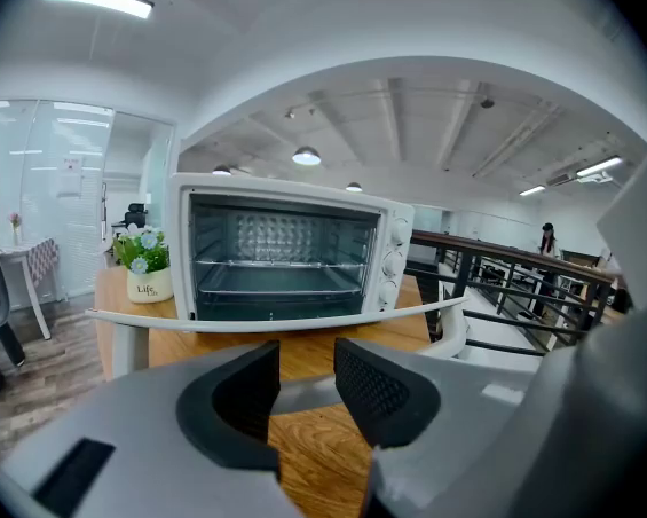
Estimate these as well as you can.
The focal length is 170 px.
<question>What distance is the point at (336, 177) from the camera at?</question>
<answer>around 5.765 metres</answer>
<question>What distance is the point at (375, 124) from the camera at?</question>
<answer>around 3.280 metres</answer>
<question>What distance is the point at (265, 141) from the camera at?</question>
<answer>around 4.047 metres</answer>
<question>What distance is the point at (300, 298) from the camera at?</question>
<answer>around 0.319 metres</answer>
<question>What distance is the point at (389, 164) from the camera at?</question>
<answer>around 4.941 metres</answer>
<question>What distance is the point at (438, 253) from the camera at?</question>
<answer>around 5.618 metres</answer>
